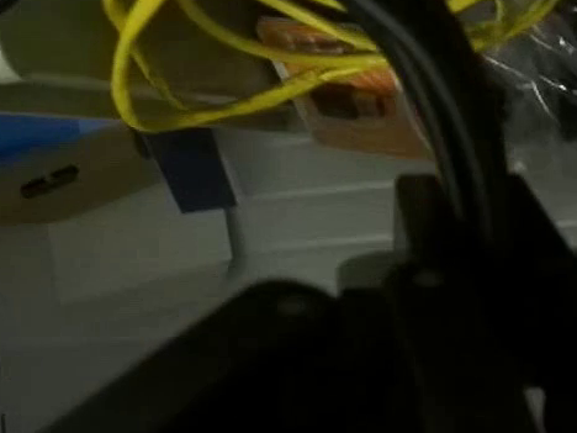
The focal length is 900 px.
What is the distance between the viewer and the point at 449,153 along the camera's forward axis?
5.49 inches

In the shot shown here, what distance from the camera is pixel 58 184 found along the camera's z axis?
570 mm

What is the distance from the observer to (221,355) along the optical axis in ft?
0.346

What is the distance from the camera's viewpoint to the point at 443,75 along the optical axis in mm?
137

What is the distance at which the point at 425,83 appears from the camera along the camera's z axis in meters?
0.138
